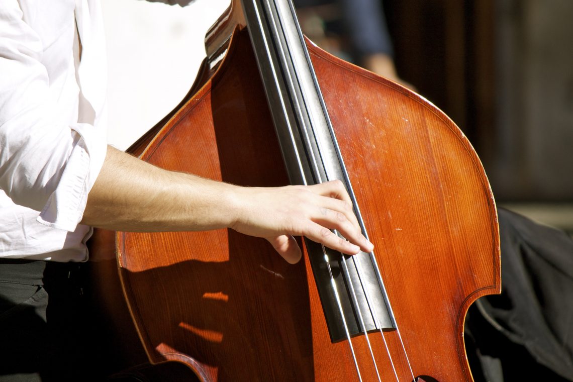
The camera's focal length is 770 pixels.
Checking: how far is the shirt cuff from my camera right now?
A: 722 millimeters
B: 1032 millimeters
B: 1032 millimeters

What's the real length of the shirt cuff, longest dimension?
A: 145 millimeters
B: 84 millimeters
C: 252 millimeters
A: 145 millimeters

